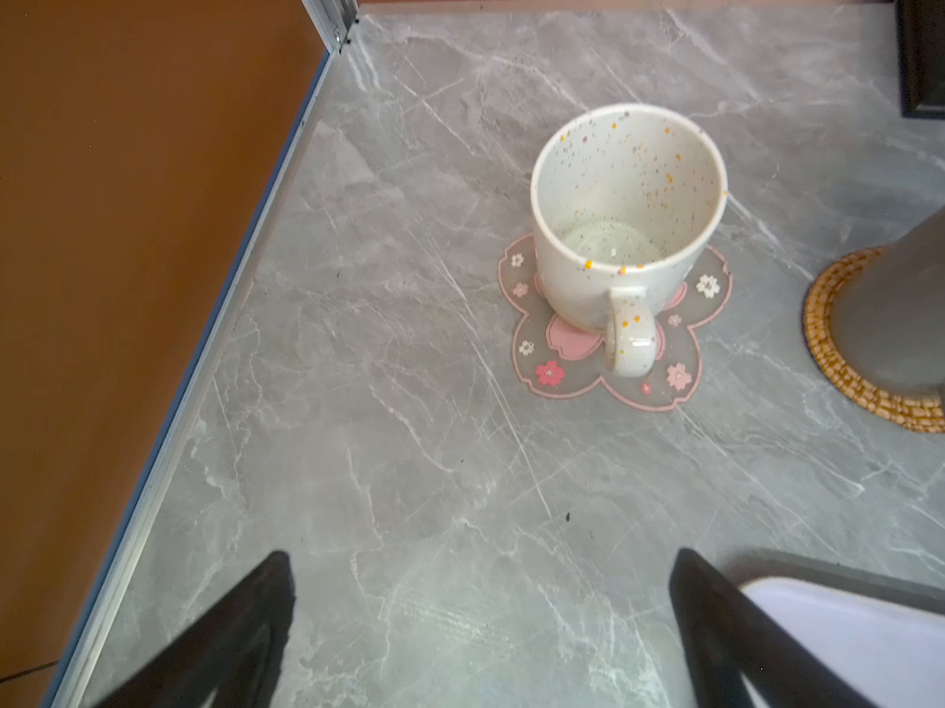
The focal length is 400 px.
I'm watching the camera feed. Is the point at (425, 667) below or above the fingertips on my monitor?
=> Below
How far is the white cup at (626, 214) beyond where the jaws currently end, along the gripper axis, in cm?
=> 21.6 centimetres
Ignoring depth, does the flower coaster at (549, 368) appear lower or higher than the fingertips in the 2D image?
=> Higher
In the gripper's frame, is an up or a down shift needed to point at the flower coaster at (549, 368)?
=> Down
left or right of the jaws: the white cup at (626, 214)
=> Right
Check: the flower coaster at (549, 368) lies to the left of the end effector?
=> No
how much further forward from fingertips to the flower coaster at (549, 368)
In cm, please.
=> 17.0 centimetres
